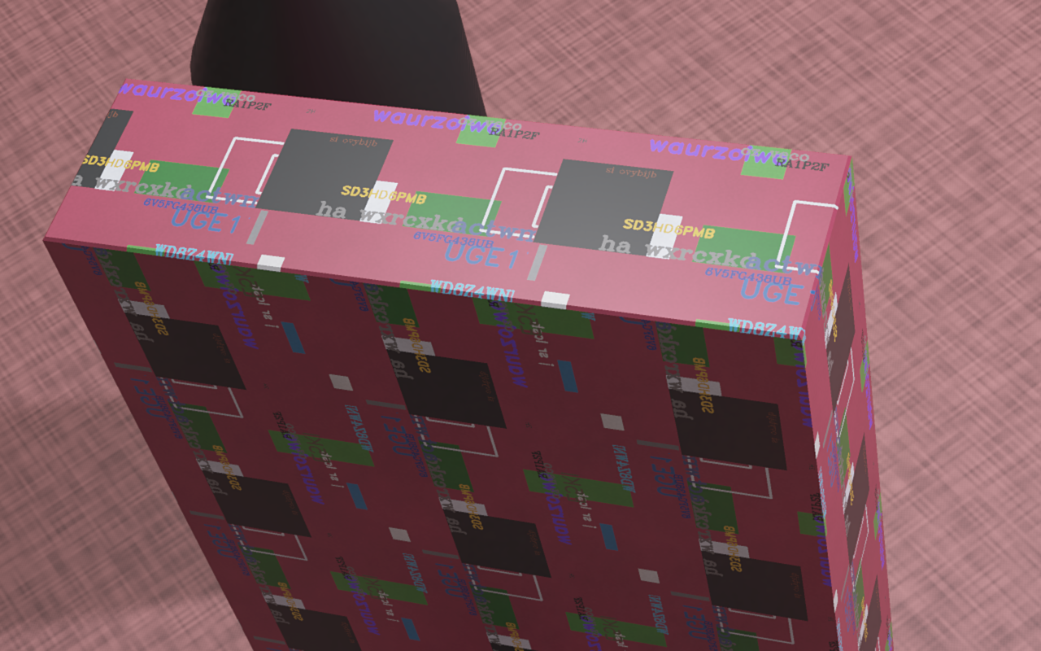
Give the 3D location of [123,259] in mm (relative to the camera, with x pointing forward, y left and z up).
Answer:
(597, 102, 17)

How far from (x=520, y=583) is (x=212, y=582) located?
0.846 ft

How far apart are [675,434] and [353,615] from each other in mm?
175

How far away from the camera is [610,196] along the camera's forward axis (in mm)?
576

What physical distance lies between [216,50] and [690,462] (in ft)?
0.71

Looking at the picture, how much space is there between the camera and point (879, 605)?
71.7cm

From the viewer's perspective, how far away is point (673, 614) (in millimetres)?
664

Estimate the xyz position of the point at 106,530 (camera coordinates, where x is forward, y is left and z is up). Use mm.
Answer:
(927, 164, -82)

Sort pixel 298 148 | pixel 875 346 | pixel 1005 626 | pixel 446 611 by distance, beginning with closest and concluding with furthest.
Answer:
1. pixel 298 148
2. pixel 446 611
3. pixel 1005 626
4. pixel 875 346

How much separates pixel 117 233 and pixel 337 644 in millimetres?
198

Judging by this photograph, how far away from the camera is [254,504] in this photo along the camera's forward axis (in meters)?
0.68

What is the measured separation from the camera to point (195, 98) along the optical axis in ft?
2.04

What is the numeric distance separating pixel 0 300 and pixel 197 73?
1.027ft

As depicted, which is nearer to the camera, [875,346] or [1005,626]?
[1005,626]

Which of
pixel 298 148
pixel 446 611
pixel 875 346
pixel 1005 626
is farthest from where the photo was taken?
pixel 875 346

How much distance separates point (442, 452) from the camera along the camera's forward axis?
62.8 centimetres

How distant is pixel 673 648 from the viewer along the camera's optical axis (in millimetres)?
681

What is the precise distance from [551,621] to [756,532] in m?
0.10

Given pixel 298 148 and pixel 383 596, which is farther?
pixel 383 596

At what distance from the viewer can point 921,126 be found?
0.98 metres

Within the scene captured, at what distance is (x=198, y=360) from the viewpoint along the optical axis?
24.67 inches

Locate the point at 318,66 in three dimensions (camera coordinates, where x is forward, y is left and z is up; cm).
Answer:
(70.2, 6.1, 7.8)

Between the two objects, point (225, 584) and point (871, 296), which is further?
point (871, 296)
